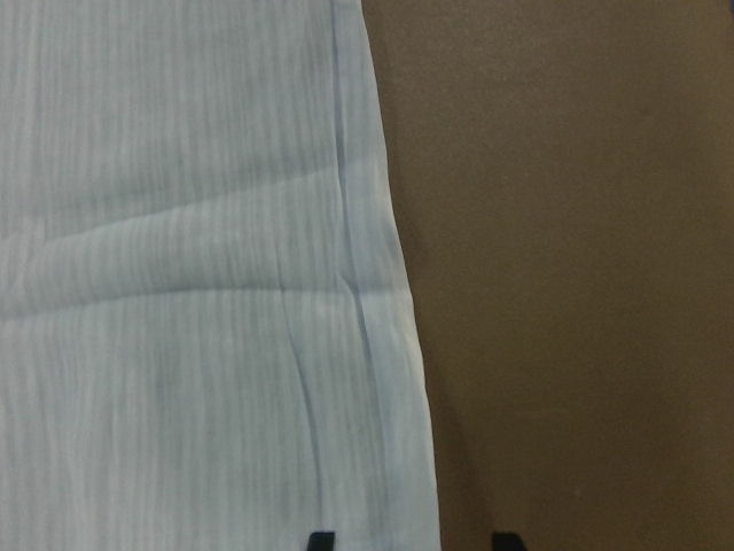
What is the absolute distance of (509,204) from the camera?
0.180m

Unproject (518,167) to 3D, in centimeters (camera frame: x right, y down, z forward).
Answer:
(5.2, -3.7, 18.3)

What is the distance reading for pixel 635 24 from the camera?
19.1 cm

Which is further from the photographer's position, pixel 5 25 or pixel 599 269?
pixel 5 25

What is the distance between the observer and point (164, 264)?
184mm

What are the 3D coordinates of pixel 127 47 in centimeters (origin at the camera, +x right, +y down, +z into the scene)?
(-9.4, -8.8, 20.6)

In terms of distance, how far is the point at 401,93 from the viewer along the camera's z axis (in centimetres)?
19.3

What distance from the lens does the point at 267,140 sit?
0.630 ft

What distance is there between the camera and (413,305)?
0.175 m

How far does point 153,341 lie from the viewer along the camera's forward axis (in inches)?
7.04

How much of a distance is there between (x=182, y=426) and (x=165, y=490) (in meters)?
0.020

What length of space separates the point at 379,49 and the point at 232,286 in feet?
0.337

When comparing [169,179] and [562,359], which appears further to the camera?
[169,179]

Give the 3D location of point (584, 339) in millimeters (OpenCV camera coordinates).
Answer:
(68, 21, 168)

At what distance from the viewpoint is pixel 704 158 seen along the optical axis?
0.178m

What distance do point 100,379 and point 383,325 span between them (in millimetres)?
96

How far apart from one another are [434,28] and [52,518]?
0.213m

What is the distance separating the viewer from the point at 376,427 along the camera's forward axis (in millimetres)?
165

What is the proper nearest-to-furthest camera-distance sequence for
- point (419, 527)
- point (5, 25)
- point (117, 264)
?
point (419, 527)
point (117, 264)
point (5, 25)

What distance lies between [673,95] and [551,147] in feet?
0.153

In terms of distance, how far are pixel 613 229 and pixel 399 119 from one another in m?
0.082

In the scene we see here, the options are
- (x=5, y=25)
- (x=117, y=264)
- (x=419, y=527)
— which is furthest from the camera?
(x=5, y=25)

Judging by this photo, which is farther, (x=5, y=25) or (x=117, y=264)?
(x=5, y=25)
